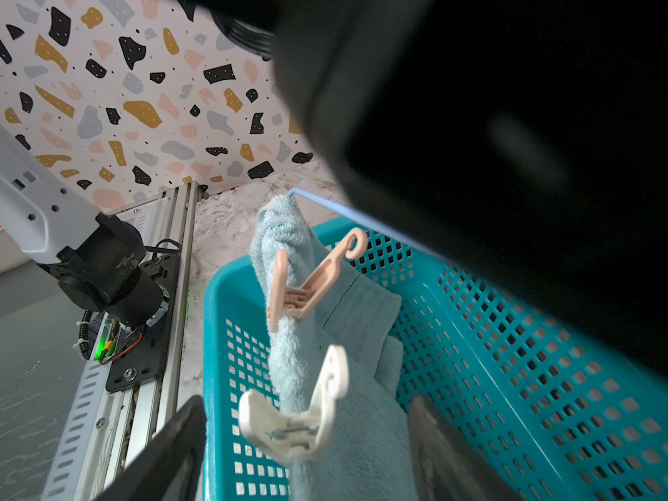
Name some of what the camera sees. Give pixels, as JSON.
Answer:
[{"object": "peach plastic clothespin", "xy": [323, 279]}, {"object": "white plastic clothespin", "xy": [299, 449]}]

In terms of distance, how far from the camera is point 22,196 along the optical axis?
220 mm

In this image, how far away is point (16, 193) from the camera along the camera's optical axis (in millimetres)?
217

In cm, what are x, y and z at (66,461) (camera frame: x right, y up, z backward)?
(-28.5, -21.0, -27.3)

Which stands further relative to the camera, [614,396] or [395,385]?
[395,385]

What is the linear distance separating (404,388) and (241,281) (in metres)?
0.187

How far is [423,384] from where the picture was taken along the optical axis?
281mm

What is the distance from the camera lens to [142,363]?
1.068ft

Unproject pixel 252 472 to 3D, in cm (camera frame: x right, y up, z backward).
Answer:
(-5.7, -14.4, -19.2)

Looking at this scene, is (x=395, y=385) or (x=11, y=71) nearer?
(x=395, y=385)

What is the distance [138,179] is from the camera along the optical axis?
563 mm

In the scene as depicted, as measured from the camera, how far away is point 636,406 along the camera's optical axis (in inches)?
6.92

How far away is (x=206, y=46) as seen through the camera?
465 millimetres

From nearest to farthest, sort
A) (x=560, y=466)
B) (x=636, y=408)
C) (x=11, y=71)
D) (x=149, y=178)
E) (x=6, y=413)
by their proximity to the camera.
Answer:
(x=636, y=408)
(x=560, y=466)
(x=6, y=413)
(x=11, y=71)
(x=149, y=178)

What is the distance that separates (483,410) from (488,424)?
10 millimetres

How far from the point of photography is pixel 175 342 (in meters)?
0.349

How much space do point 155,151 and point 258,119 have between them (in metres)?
0.219

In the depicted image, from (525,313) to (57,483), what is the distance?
464 millimetres
